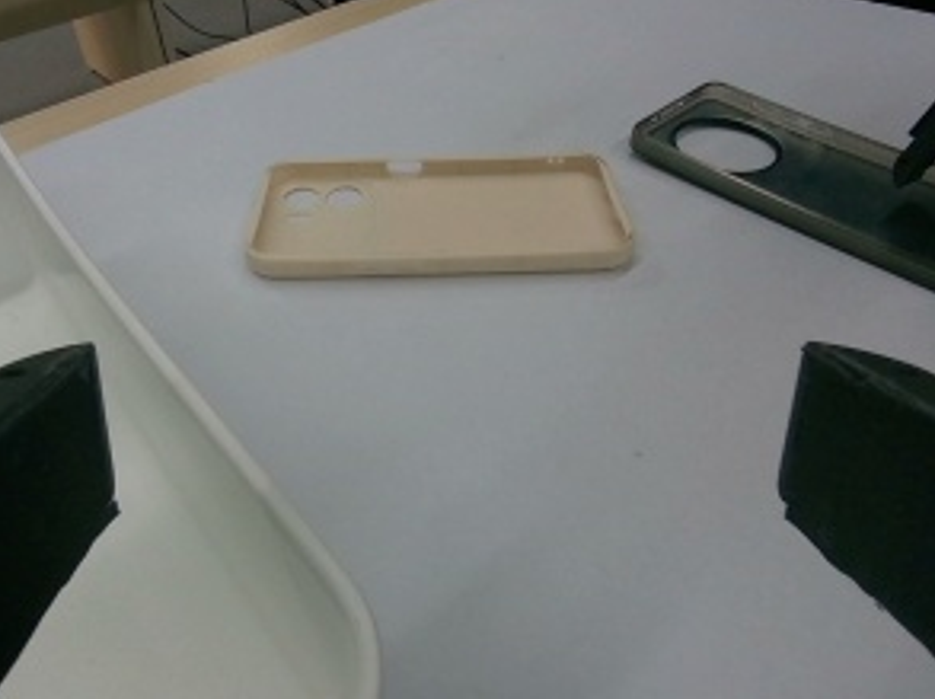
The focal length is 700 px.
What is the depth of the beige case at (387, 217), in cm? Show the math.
Physical size ~ 17.1 cm
Edge pixels: (252, 221), (622, 211)
Size in pixels = sqrt((622 - 252)**2 + (221 - 211)**2) = 370 px
Distance from the camera = focal length * physical size / size in pixels = 700 * 17.1 / 370 = 32.4 cm
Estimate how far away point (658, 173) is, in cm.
35.0
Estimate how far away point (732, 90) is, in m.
0.397
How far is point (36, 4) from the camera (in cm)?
150.1
